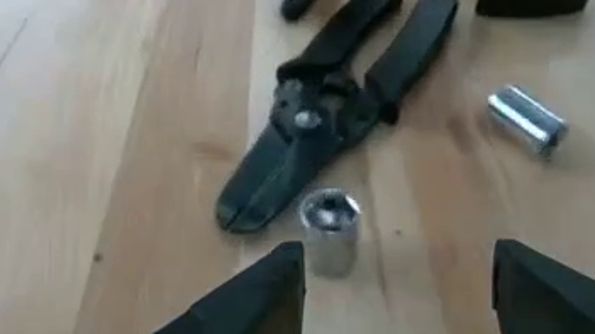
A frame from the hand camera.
Compared to the black-handled pliers seen at x=339, y=100, which way vertically is the small silver socket seen at x=331, y=229 in the image, down or up?
Answer: Down
Quick check: is the hand left or right of the small silver socket seen at x=331, y=229 in the frame?
Answer: Right
are my fingertips right of the black-handled pliers seen at x=339, y=100? True or false?
Answer: True
